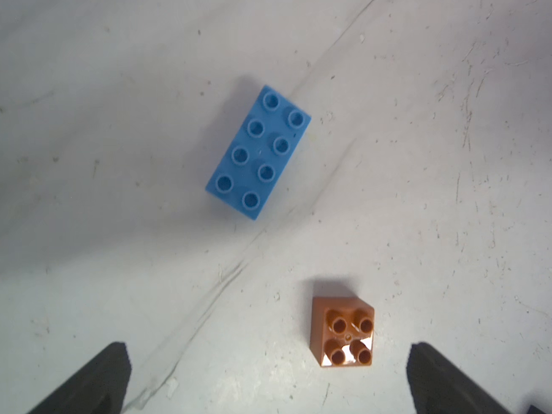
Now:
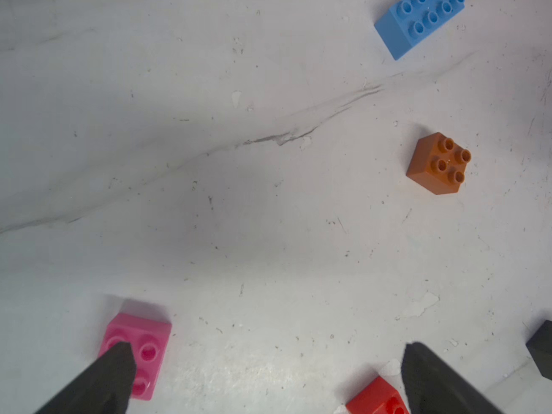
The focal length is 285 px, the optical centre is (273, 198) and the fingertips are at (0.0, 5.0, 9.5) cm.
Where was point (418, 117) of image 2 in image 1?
[304, 270]
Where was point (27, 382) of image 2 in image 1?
out of view
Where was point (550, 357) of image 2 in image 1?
out of view
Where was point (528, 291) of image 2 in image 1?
[502, 386]
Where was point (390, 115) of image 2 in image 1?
[266, 290]
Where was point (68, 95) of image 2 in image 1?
out of view
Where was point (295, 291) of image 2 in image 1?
out of view
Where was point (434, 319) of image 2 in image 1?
out of view
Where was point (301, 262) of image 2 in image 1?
out of view
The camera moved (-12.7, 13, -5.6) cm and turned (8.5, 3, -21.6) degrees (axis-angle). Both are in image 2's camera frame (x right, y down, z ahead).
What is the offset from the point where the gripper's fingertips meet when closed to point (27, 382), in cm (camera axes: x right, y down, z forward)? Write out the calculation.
Match in image 1: out of view, so can't triangulate
Depth by eye ≈ 15.0 cm
Right of the camera ≈ -13.0 cm
Down from the camera ≈ 9.1 cm
Offset = (right, down, depth) − fingertips = (-13.0, 9.1, 15.0) − (0.0, 5.0, 9.5) = (-13.0, 4.1, 5.5) cm
Would the fingertips close on that exact spot? no
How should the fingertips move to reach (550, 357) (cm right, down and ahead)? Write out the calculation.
Match in image 1: out of view, so can't triangulate
Depth by eye ≈ 22.1 cm
Right of the camera ≈ 21.6 cm
Down from the camera ≈ 11.6 cm
Offset = (right, down, depth) − fingertips = (21.6, 11.6, 22.1) − (0.0, 5.0, 9.5) = (21.6, 6.6, 12.6) cm
Would the fingertips close on that exact spot? no
